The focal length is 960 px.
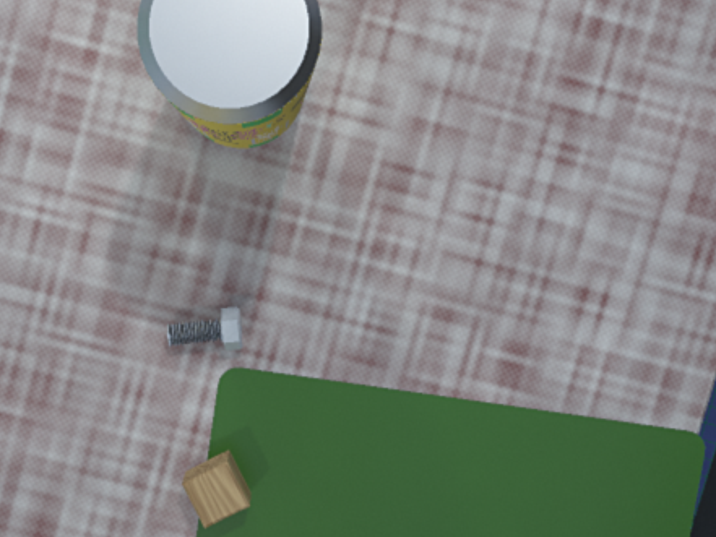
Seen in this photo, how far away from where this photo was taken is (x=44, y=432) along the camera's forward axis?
40.5cm

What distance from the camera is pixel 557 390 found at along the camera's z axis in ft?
1.39

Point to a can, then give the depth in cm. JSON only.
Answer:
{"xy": [231, 38], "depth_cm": 27.0}

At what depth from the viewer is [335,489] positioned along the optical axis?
1.372 feet

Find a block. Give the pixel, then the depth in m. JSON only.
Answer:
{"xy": [216, 489], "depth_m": 0.392}

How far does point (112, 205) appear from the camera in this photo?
0.40m

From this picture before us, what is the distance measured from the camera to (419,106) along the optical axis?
0.41m

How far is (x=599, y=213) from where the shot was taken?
1.381 ft

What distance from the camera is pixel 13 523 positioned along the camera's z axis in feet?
1.33

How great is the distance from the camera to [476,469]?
1.389ft

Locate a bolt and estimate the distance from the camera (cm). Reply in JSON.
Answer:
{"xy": [210, 331], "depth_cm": 39.6}
